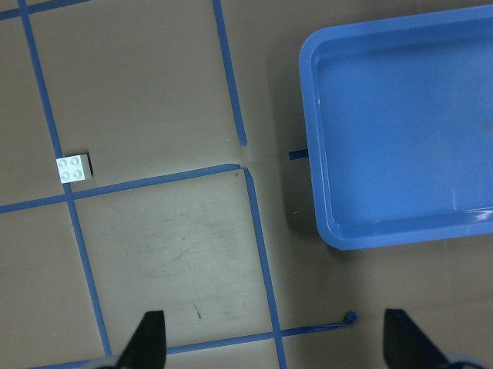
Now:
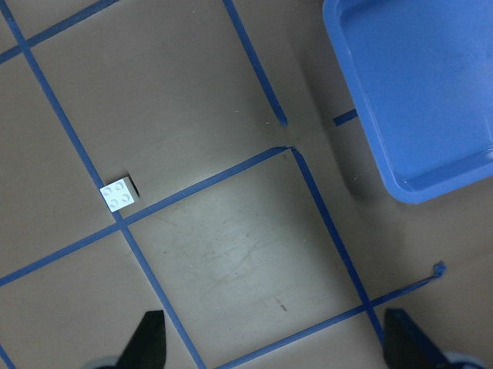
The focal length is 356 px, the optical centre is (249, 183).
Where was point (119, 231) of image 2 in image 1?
[65, 202]
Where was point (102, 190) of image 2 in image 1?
[58, 160]
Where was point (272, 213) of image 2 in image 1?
[211, 224]
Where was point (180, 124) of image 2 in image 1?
[148, 119]
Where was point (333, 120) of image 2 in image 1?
[289, 153]
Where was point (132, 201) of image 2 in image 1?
[83, 178]
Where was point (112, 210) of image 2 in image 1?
[62, 181]
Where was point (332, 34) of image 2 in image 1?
[302, 76]
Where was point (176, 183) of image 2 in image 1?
[129, 172]
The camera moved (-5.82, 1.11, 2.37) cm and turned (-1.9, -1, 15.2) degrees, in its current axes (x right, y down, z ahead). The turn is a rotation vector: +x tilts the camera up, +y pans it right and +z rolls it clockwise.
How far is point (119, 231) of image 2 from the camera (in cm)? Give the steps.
In image 1: (65, 202)
Lens distortion: small
Corrected for the turn = (65, 202) rotated by (1.9, 1, -15.2) degrees = (83, 236)
Shift in x = 83 - 119 = -36 px
Pixels from centre = 83 - 249 = -166 px
Depth = (focal length × move right - pixels from centre × move ahead) / shift = (356 × (-5.82) - (-166) × 2.37) / (-36) = (-2071.92 - (-393.42)) / (-36) = -1678.5 / (-36) = 46.6 cm
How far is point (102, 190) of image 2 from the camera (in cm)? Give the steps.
In image 1: (58, 160)
Lens distortion: small
Corrected for the turn = (58, 160) rotated by (1.9, 1, -15.2) degrees = (65, 198)
Shift in x = 65 - 102 = -37 px
Pixels from centre = 65 - 249 = -184 px
Depth = (focal length × move right - pixels from centre × move ahead) / shift = (356 × (-5.82) - (-184) × 2.37) / (-37) = (-2071.92 - (-436.08)) / (-37) = -1635.84 / (-37) = 44.2 cm
